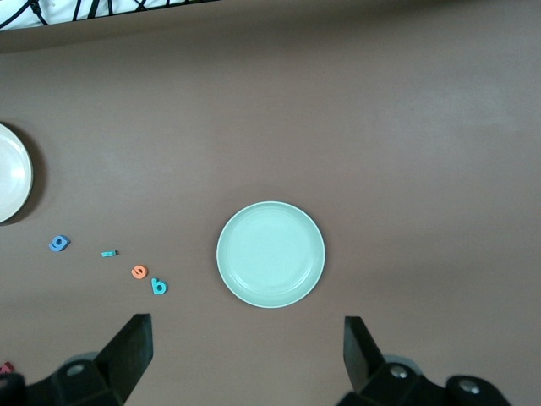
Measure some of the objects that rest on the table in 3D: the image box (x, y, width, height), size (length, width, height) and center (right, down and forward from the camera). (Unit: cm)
1. turquoise plate: [216, 201, 109, 107], [19.6, 19.4, 1.7], [0.1, 9.7, 61.7] cm

